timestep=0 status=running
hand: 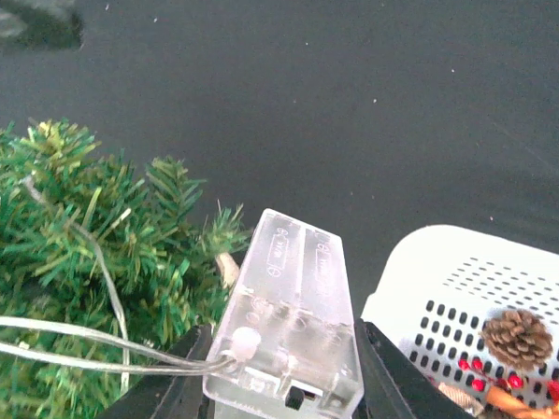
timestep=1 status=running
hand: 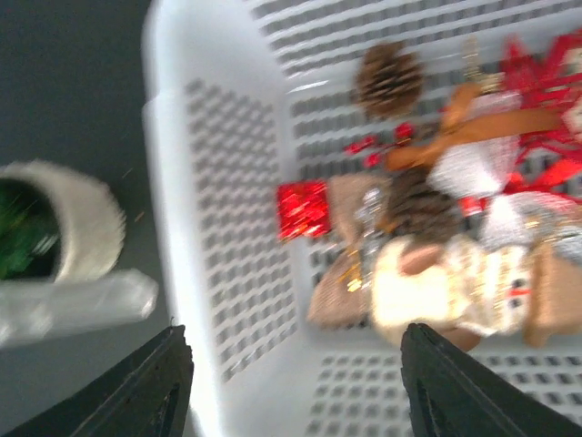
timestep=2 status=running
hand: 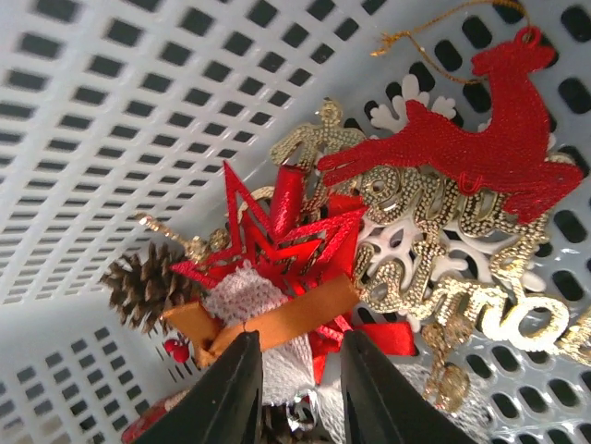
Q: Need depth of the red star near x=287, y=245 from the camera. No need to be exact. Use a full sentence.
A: Seen from the camera, the red star near x=287, y=245 lies at a depth of 15 cm.
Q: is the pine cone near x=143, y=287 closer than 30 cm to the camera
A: yes
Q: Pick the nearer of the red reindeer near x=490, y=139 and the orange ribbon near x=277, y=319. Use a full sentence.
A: Comparing the red reindeer near x=490, y=139 with the orange ribbon near x=277, y=319, the nearer to the camera is the red reindeer.
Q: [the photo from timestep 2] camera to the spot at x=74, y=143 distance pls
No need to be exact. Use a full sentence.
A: The camera sees the spot at x=74, y=143 at a depth of 12 cm.
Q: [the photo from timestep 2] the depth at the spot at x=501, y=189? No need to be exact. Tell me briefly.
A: The spot at x=501, y=189 is at a depth of 11 cm.
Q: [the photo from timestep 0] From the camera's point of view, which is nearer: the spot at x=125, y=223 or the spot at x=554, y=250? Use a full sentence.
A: Measured from the camera, the closer of the spot at x=125, y=223 and the spot at x=554, y=250 is the spot at x=125, y=223.
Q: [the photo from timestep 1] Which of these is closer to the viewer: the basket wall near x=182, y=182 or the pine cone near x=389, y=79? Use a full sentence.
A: Of the pine cone near x=389, y=79 and the basket wall near x=182, y=182, the one nearer the lens is the basket wall.
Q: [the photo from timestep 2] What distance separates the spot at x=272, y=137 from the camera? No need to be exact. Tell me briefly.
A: The scene depth at the spot at x=272, y=137 is 15 cm.
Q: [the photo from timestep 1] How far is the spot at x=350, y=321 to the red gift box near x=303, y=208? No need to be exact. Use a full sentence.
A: Taking depth into account, the spot at x=350, y=321 and the red gift box near x=303, y=208 are 9 cm apart.
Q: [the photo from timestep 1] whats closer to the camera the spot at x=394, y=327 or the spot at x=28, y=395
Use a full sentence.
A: Of the spot at x=394, y=327 and the spot at x=28, y=395, the camera is closer to the spot at x=394, y=327.
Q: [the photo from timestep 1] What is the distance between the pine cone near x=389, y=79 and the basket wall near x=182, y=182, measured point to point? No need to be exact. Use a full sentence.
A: The distance from the pine cone near x=389, y=79 to the basket wall near x=182, y=182 is 14 cm.
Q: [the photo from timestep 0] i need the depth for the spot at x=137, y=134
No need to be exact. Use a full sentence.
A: Seen from the camera, the spot at x=137, y=134 lies at a depth of 44 cm.
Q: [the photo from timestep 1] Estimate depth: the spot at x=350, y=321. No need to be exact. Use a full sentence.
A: Seen from the camera, the spot at x=350, y=321 lies at a depth of 25 cm.
